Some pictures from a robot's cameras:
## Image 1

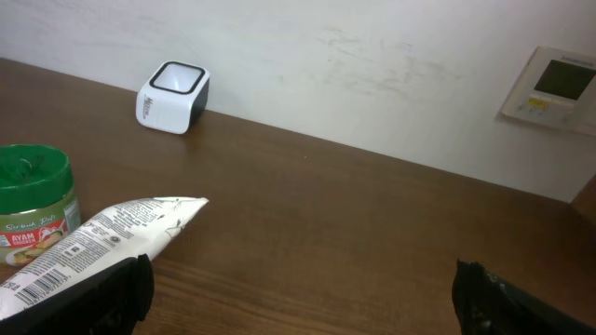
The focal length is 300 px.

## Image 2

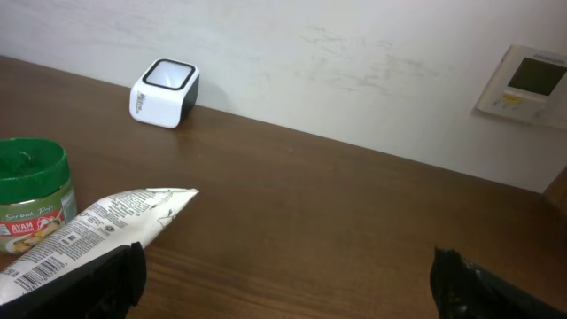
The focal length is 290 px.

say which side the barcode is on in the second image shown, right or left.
left
